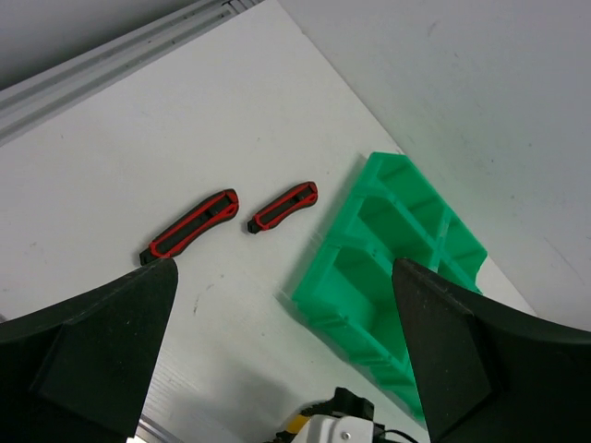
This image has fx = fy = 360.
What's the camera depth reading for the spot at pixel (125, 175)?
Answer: about 42.1 cm
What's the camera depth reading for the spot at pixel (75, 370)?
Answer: about 8.3 cm
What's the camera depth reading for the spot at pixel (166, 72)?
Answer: about 50.4 cm
